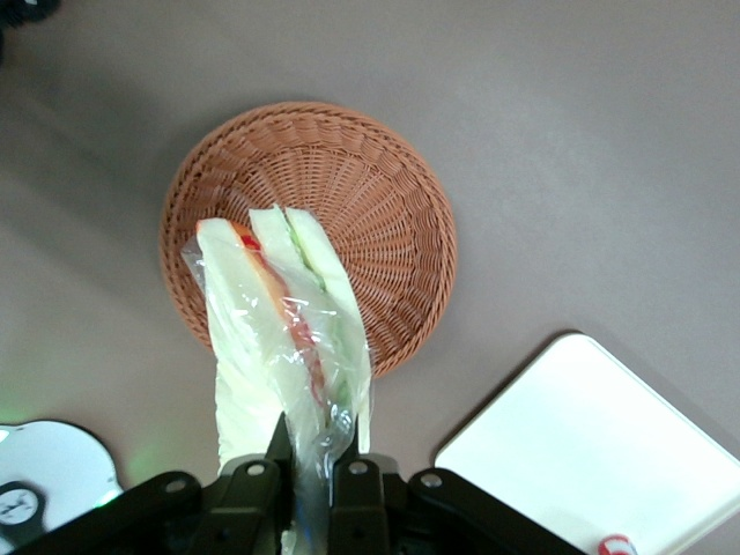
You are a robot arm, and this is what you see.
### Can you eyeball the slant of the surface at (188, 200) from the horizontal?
approximately 54 degrees

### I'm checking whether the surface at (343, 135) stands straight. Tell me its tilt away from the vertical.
approximately 31 degrees

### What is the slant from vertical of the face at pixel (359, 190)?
approximately 90 degrees

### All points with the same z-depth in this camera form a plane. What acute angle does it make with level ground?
approximately 18 degrees

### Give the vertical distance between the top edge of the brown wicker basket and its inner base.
approximately 4.4 centimetres

